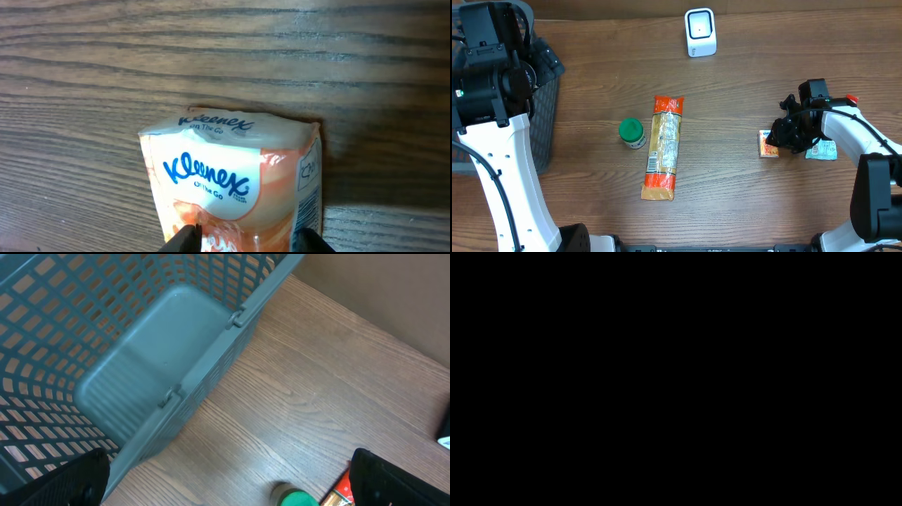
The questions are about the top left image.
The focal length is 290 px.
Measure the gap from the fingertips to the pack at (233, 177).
1.1 in

